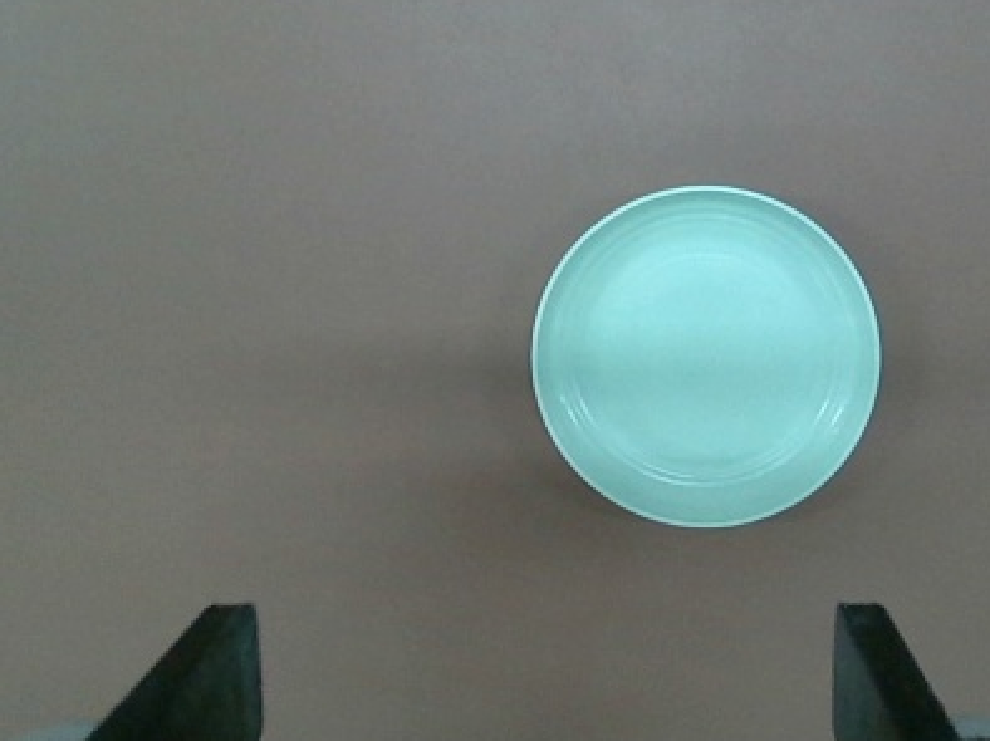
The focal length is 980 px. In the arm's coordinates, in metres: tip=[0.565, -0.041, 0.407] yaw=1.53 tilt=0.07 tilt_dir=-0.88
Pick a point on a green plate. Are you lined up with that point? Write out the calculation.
Green plate: at (707, 345)
Where the gripper would land: (628, 271)
Offset right in the image ≈ 0.045 m
Offset up in the image ≈ -0.044 m
Image right, in the arm's axes = (cos(yaw), sin(yaw)) = (cos(1.53), sin(1.53)) = (0.041, 0.999)
Image up, in the arm's axes = (-sin(yaw), cos(yaw)) = (-0.999, 0.041)
Move = offset right * image right + offset up * image up = 0.045 * (0.041, 0.999) + (-0.044) * (-0.999, 0.041) = (0.046, 0.043) m
Target = tip + move = (0.565, -0.041) + (0.046, 0.043) = (0.611, 0.002) m
Distance to move = sqrt(0.046^2 + 0.043^2) = 0.063 m
Lined up (within 0.02 m)? 0.063 >= 0.02, so no
